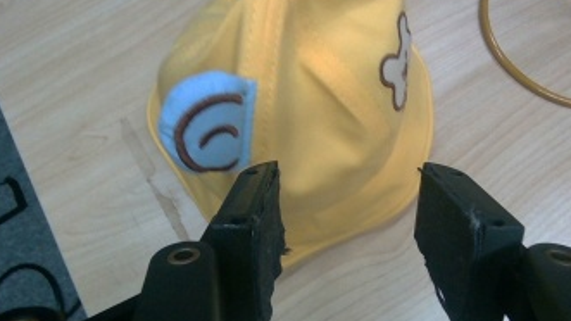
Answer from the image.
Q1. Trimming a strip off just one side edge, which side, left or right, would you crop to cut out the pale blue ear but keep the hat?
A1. left

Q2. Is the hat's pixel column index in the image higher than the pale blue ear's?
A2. yes

